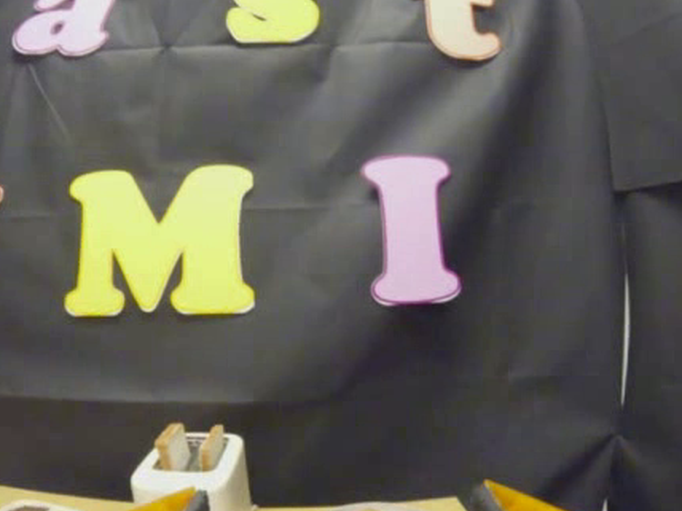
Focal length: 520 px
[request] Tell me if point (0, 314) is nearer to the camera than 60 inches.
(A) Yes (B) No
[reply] A
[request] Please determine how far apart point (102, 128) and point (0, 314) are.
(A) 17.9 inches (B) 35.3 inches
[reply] A
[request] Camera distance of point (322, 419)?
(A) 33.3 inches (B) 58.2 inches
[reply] A
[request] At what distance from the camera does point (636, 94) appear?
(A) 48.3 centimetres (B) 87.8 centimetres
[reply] B
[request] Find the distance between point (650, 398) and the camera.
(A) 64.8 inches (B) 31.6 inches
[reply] B
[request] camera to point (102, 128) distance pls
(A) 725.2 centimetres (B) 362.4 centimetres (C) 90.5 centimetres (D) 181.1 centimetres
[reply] C
